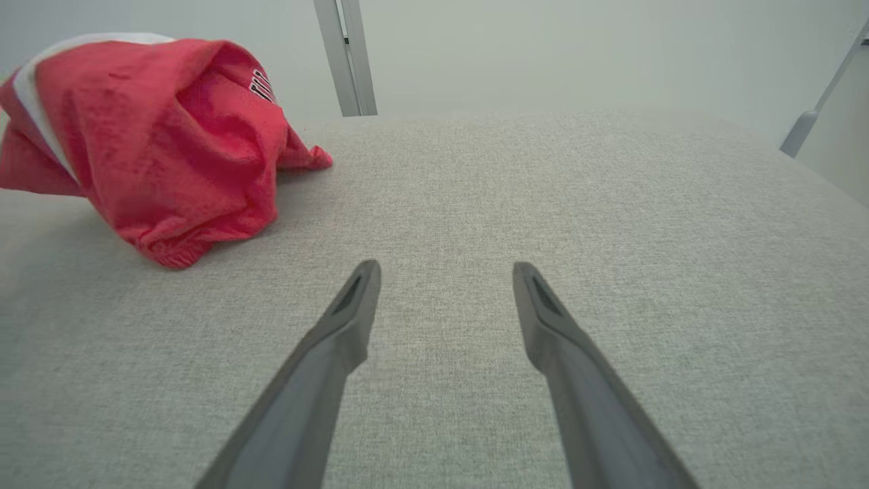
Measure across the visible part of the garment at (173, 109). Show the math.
Physical span: about 12.4 cm
Opposite edges: (115, 231), (207, 40)
Span in the image = sqrt((207 - 115)^2 + (231 - 40)^2) = 212 px
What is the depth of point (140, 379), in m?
0.163
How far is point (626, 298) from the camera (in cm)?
18.4
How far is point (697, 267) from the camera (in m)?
0.197
